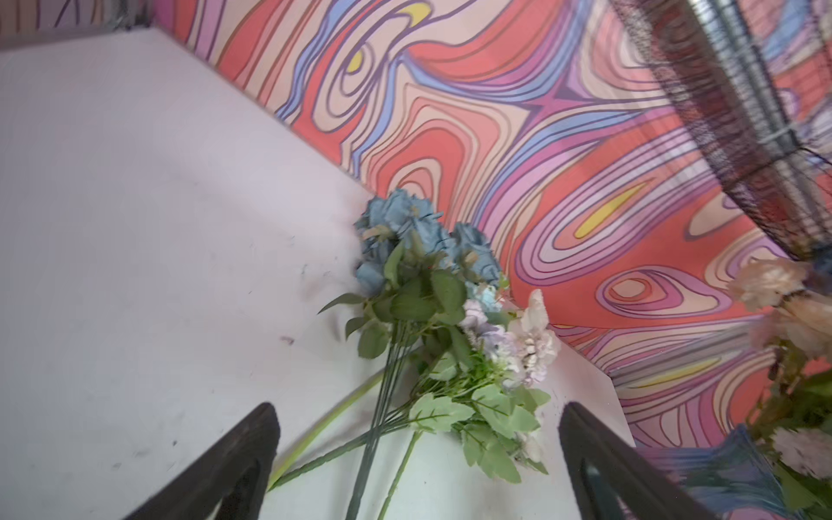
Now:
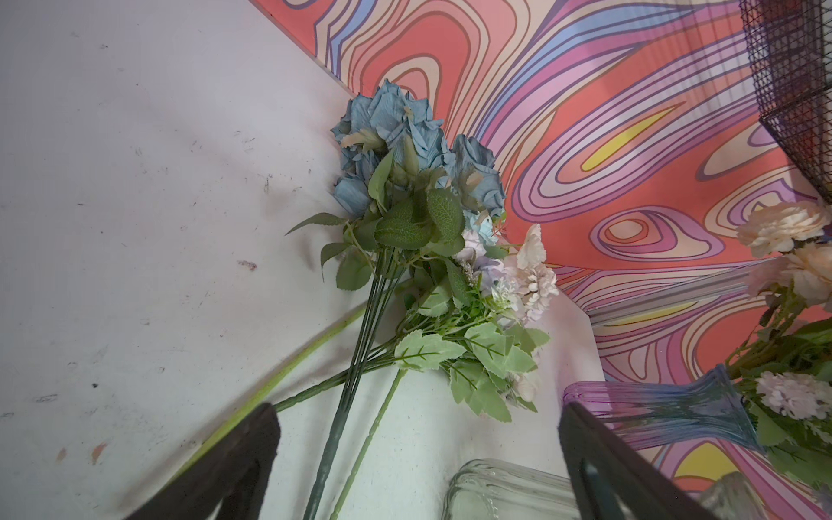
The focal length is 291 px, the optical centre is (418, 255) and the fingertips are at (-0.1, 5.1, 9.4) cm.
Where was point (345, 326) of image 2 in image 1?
[366, 391]
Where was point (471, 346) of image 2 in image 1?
[479, 408]
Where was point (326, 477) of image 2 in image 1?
out of view
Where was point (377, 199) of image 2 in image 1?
[391, 278]
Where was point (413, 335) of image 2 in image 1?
[425, 398]
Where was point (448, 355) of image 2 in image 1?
[458, 416]
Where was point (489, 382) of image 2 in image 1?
[498, 443]
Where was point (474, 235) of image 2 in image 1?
[476, 304]
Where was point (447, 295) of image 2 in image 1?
[454, 360]
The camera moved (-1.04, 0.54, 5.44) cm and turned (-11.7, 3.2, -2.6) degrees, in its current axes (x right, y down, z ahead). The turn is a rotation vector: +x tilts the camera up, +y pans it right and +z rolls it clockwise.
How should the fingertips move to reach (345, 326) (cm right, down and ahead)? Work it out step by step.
In image 1: (366, 391)
Lens distortion: small
Without the rotation = (366, 391) rotated by (11.7, -3.2, 2.6) degrees = (349, 323)
Disparity in x = 349 - 345 = 4 px, too small to triangulate
Depth by eye ≈ 26.8 cm
Right of the camera ≈ -6.8 cm
Down from the camera ≈ 6.1 cm
From the fingertips = (right, down, depth) - fingertips = (-6.8, 6.1, 26.8) - (-0.1, 5.1, 9.4) = (-6.7, 1.0, 17.4) cm
Between the fingers? no
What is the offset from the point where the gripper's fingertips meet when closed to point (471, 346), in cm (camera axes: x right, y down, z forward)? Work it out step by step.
In image 1: (479, 408)
Lens distortion: small
Without the rotation = (479, 408) rotated by (11.7, -3.2, 2.6) degrees = (453, 340)
Disparity in x = 453 - 471 = -18 px
Pixels from centre = 453 - 418 = 35 px
Depth = (focal length · move right - pixels from centre · move ahead) / disparity = (291 · (-1.04) - 35 · 5.44) / (-18) = (-302.64 - 190.4) / (-18) = -493.04 / (-18) = 27.4 cm
Right of the camera ≈ 5.0 cm
Down from the camera ≈ 8.0 cm
From the fingertips = (right, down, depth) - fingertips = (5.0, 8.0, 27.4) - (-0.1, 5.1, 9.4) = (5.1, 2.9, 18.0) cm
Between the fingers? no
